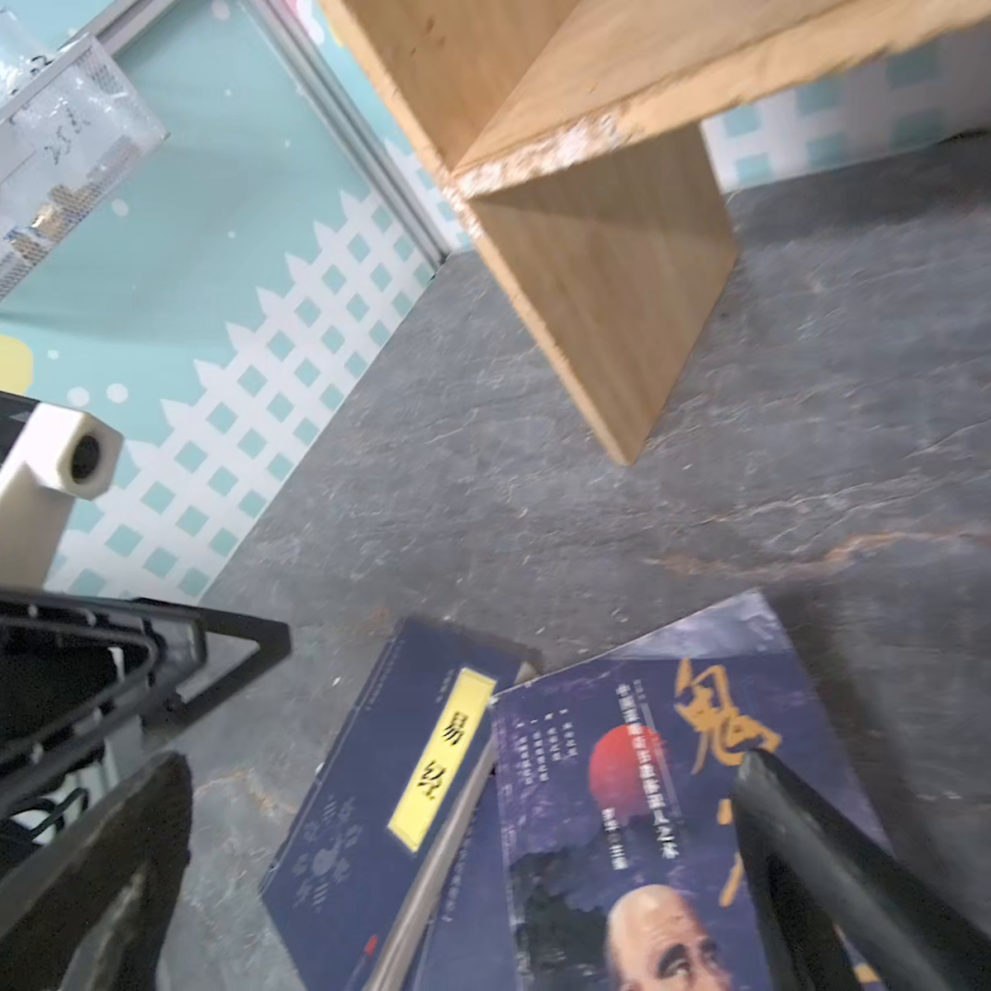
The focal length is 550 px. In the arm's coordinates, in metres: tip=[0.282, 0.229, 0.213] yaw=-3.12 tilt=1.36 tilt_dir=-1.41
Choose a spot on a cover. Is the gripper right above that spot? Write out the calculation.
Cover: pixel (412, 737)
Where the gripper would land: (764, 976)
Gap right in the picture ≈ -0.157 m
Gap up in the picture ≈ 0.118 m
Picture right, in the arm's axes = (cos(yaw), sin(yaw)) = (cos(-3.12), sin(-3.12)) = (-1.000, -0.022)
Picture up, in the arm's axes = (-sin(yaw), cos(yaw)) = (0.022, -1.000)
Move = gap right × picture right + gap up × picture up = -0.157 × (-1.000, -0.022) + 0.118 × (0.022, -1.000) = (0.160, -0.115) m
Goal = tip + move = (0.282, 0.229) + (0.160, -0.115) = (0.442, 0.114) m
Distance to move = √(0.160² + (-0.115)²) = 0.197 m
Lined up (within 0.02 m)? 0.197 ≥ 0.02, so no
